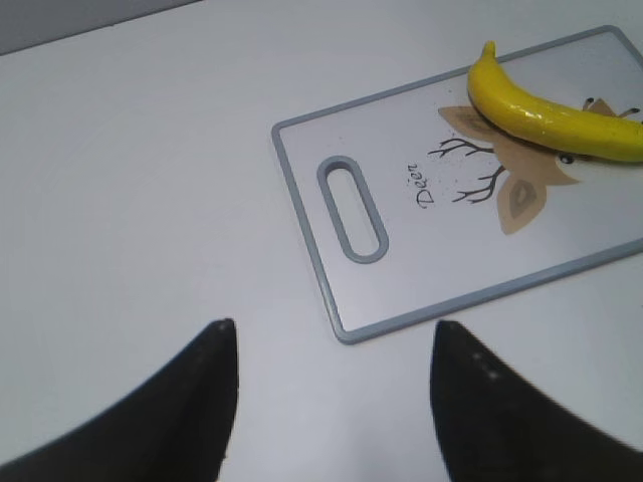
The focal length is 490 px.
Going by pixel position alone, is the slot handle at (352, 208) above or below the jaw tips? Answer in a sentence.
In the frame, the slot handle at (352, 208) is above the jaw tips.
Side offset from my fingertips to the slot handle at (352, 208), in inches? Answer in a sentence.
The off-center distance of the slot handle at (352, 208) from the gripper centerline is 0.8in to the right.
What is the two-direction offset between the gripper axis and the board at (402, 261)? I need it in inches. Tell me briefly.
Move the gripper 2.3in to the right and 3.7in down.
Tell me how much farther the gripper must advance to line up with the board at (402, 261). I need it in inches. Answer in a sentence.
Ignoring sideways offset, the board at (402, 261) is ahead of the fingertips along the gripper's axis by 10.3in.
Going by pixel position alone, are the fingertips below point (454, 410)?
No.
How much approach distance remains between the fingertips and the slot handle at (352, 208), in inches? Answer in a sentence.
Looking down the gripper's axis, the fingertips are behind the slot handle at (352, 208) by 12.0in.
